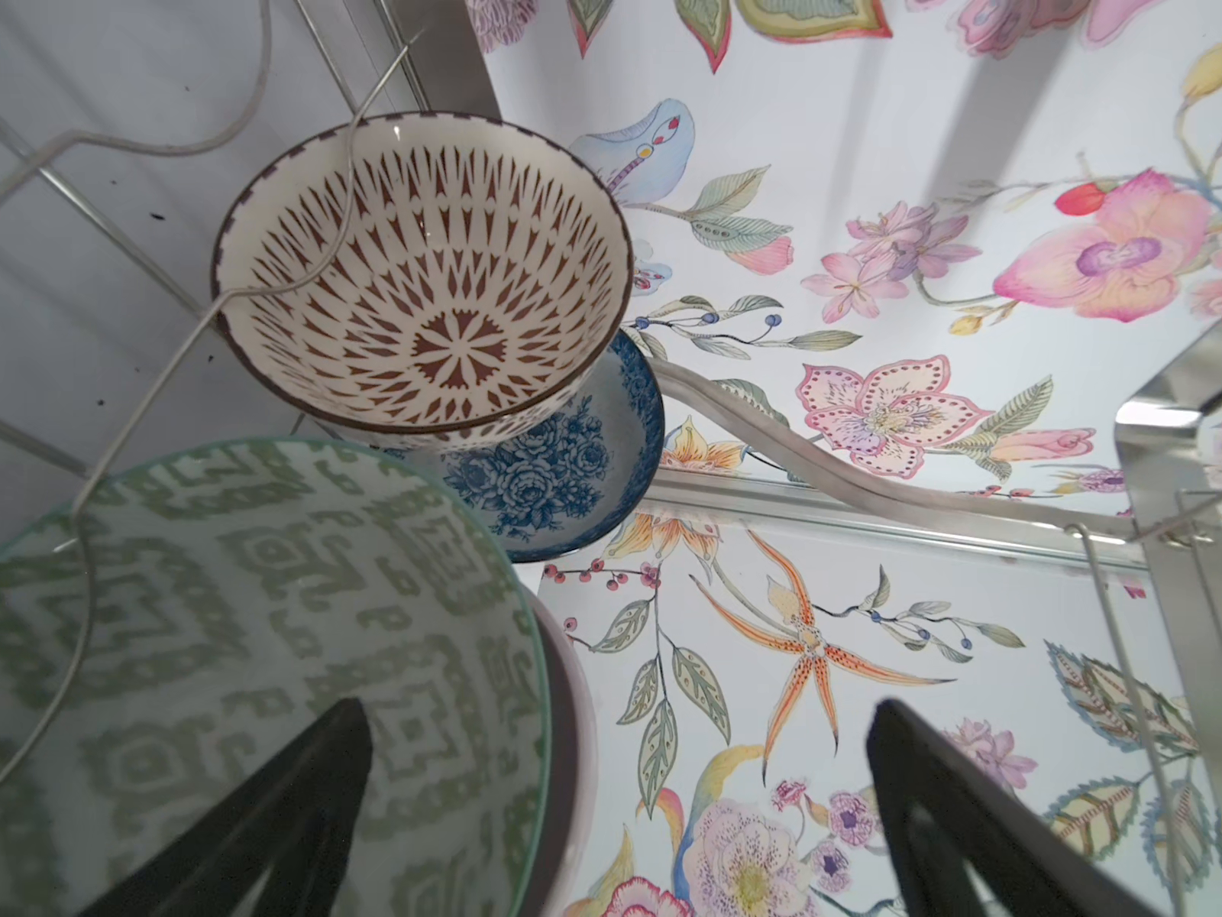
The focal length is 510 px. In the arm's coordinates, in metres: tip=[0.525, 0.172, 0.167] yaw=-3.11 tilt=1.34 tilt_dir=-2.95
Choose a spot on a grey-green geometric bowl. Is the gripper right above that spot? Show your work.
Grey-green geometric bowl: pixel (301, 578)
Spot straight below the gripper: (129, 631)
Gap right in the image ≈ 0.026 m
Gap up in the image ≈ 0.001 m
Image right, in the arm's axes = (cos(yaw), sin(yaw)) = (cos(-3.11), sin(-3.11)) = (-1.000, -0.032)
Image up, in the arm's axes = (-sin(yaw), cos(yaw)) = (0.032, -1.000)
Move = gap right × image right + gap up × image up = 0.026 × (-1.000, -0.032) + 0.001 × (0.032, -1.000) = (-0.026, -0.002) m
Goal = tip + move = (0.525, 0.172) + (-0.026, -0.002) = (0.499, 0.170) m
Distance to move = √((-0.026)² + (-0.002)²) = 0.026 m
Lined up (within 0.02 m)? 0.026 ≥ 0.02, so no
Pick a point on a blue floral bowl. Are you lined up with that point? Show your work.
Blue floral bowl: pixel (555, 485)
Spot straight below the gripper: (129, 631)
Gap right in the image ≈ 0.141 m
Gap up in the image ≈ -0.018 m (measured parallel to the ground, though from here the point appears above the landing spot)
Image right, in the arm's axes = (cos(yaw), sin(yaw)) = (cos(-3.11), sin(-3.11)) = (-1.000, -0.032)
Image up, in the arm's axes = (-sin(yaw), cos(yaw)) = (0.032, -1.000)
Move = gap right × image right + gap up × image up = 0.141 × (-1.000, -0.032) + (-0.018) × (0.032, -1.000) = (-0.142, 0.013) m
Goal = tip + move = (0.525, 0.172) + (-0.142, 0.013) = (0.383, 0.185) m
Distance to move = √((-0.142)² + 0.013²) = 0.143 m
Lined up (within 0.02 m)? 0.143 ≥ 0.02, so no
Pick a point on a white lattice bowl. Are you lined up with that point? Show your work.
White lattice bowl: pixel (454, 326)
Spot straight below the gripper: (129, 631)
Gap right in the image ≈ 0.103 m
Gap up in the image ≈ 0.055 m
Image right, in the arm's axes = (cos(yaw), sin(yaw)) = (cos(-3.11), sin(-3.11)) = (-1.000, -0.032)
Image up, in the arm's axes = (-sin(yaw), cos(yaw)) = (0.032, -1.000)
Move = gap right × image right + gap up × image up = 0.103 × (-1.000, -0.032) + 0.055 × (0.032, -1.000) = (-0.101, -0.058) m
Goal = tip + move = (0.525, 0.172) + (-0.101, -0.058) = (0.424, 0.114) m
Distance to move = √((-0.101)² + (-0.058)²) = 0.116 m
Lined up (within 0.02 m)? 0.116 ≥ 0.02, so no
